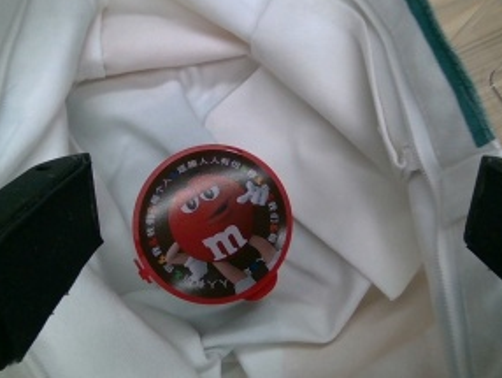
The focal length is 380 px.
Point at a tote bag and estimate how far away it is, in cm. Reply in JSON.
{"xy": [304, 88], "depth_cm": 21.9}
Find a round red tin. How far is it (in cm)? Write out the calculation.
Pixel: (213, 224)
Edge pixels: (213, 146), (213, 305)
Apparent size = 305 - 146 = 159 px
Actual size ≈ 6.3 cm
Distance = focal length × actual size / apparent size = 380 × 6.3 / 159 = 15.1 cm
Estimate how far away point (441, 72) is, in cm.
16.6
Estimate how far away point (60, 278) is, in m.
0.076
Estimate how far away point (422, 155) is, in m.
0.171
